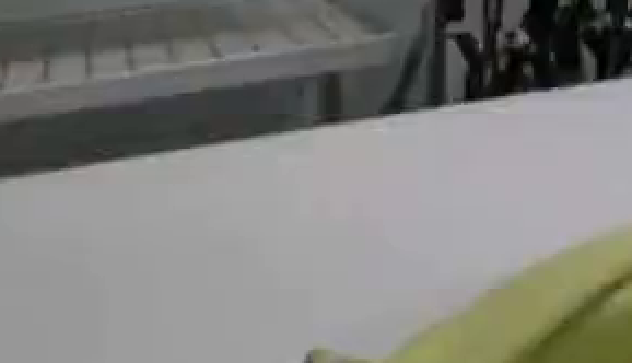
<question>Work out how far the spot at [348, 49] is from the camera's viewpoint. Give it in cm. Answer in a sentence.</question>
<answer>The camera is separated from the spot at [348, 49] by 99.9 centimeters.</answer>
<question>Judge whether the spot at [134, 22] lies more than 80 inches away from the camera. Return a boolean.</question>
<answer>false</answer>
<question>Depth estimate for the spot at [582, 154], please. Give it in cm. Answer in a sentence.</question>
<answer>The estimated depth of the spot at [582, 154] from the camera is 49.0 centimeters.</answer>
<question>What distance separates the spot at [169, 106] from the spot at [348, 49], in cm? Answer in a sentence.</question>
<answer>Taking depth into account, the spot at [169, 106] and the spot at [348, 49] are 44.5 centimeters apart.</answer>
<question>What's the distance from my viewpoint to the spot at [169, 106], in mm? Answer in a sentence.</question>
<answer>The spot at [169, 106] appears at a camera distance of 1313 millimeters.</answer>
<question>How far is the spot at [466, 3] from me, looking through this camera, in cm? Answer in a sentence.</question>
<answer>The spot at [466, 3] sits 122.0 centimeters from the camera.</answer>
